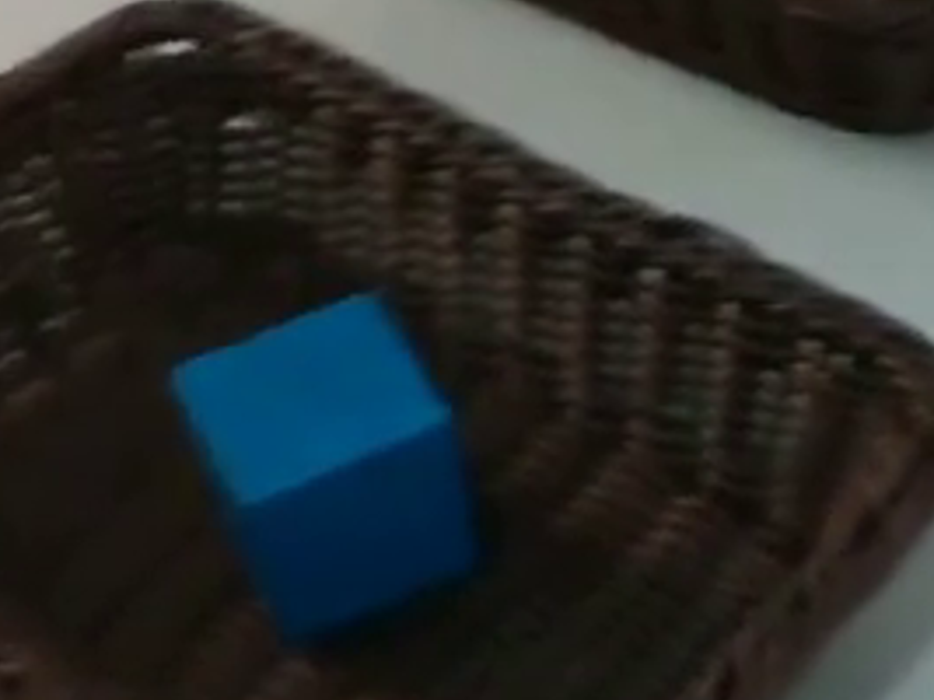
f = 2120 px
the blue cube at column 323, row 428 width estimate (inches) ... 2
